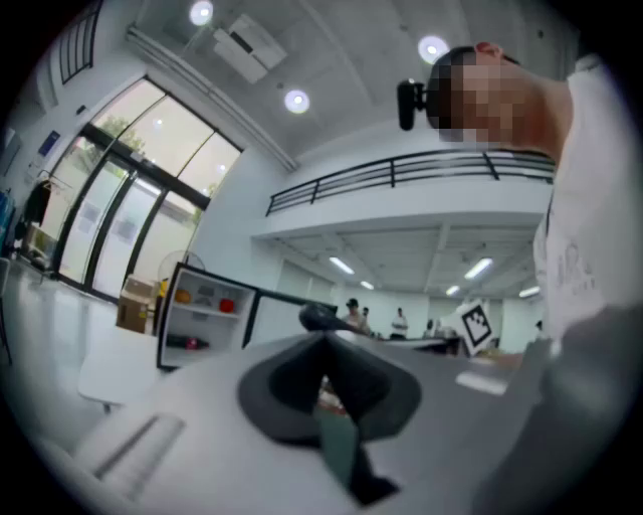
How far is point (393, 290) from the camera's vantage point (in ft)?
18.614

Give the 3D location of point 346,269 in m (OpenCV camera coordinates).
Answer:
(0.626, 0.313, 4.048)

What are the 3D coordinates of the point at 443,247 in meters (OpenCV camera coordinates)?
(2.038, -0.162, 2.163)

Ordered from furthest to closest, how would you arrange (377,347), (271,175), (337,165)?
(271,175) > (337,165) > (377,347)

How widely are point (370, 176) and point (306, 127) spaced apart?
2657mm

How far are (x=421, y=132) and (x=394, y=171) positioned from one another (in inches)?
59.54

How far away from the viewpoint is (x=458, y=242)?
2.167 m

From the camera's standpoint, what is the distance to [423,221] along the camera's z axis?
1646mm

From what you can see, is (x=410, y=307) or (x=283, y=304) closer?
(x=283, y=304)

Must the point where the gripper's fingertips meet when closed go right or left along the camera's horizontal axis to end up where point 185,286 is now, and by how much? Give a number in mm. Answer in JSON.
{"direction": "left", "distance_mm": 716}

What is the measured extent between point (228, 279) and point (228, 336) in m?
0.386

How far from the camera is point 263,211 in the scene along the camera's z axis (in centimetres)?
369.3

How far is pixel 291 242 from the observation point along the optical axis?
3.879 m

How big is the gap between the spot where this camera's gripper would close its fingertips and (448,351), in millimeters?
185

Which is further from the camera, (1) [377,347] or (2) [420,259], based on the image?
(2) [420,259]

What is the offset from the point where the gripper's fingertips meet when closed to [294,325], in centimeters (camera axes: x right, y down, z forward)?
(-13.3, 25.0, 52.5)

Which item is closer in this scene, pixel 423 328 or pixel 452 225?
pixel 452 225

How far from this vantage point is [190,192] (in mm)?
2456

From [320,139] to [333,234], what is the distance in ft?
9.364

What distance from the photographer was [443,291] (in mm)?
4474

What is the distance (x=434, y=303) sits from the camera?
195.07 inches

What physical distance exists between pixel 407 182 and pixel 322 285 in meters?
4.316

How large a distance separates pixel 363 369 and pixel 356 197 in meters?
2.373

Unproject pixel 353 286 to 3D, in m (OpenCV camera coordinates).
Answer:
(1.258, 1.196, 6.171)

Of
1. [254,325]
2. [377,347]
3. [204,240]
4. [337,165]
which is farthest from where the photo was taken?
[337,165]

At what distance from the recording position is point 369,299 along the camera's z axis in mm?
5954

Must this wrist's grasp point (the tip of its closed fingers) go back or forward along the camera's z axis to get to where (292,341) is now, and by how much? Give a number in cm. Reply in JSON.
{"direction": "back", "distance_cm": 2.4}
